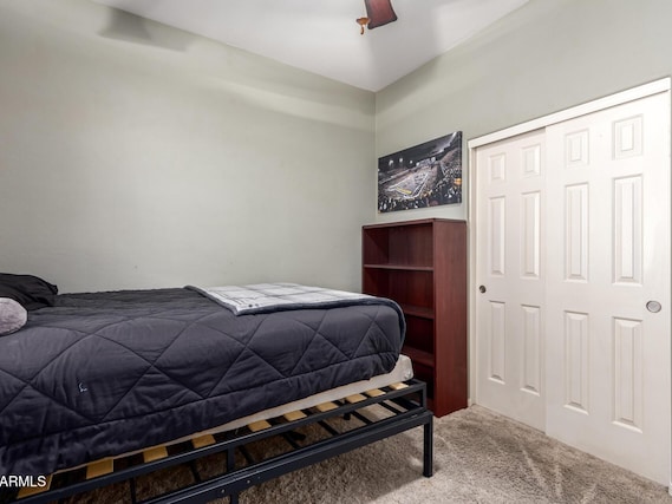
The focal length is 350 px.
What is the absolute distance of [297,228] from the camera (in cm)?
307

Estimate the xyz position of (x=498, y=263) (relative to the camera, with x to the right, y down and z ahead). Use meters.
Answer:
(1.15, 0.08, 2.46)

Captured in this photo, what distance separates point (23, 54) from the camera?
6.92 ft

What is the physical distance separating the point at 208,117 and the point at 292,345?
2046 millimetres

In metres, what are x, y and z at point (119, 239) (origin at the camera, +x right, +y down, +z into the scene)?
(-1.45, -0.09, 2.37)

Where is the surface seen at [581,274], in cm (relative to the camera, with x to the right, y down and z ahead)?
(143, 13, 201)

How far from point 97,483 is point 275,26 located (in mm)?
2755

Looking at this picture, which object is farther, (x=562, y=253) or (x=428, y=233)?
(x=428, y=233)

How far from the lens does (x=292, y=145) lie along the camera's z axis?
305cm

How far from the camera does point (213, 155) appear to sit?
106 inches

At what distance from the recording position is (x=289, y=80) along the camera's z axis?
120 inches

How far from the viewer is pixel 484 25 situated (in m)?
2.44

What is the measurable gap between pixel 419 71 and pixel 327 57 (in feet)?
2.61

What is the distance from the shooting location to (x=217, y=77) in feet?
8.90

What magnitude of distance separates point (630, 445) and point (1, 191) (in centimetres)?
374

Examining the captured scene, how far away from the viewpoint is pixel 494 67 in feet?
7.94

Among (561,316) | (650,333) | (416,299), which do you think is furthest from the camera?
(416,299)

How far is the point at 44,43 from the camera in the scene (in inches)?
84.9

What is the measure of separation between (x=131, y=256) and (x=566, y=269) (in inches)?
110

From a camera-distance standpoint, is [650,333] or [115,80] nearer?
[650,333]

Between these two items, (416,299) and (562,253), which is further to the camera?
(416,299)

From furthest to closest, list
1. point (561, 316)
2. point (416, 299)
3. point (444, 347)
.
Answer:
1. point (416, 299)
2. point (444, 347)
3. point (561, 316)

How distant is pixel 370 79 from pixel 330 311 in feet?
8.21
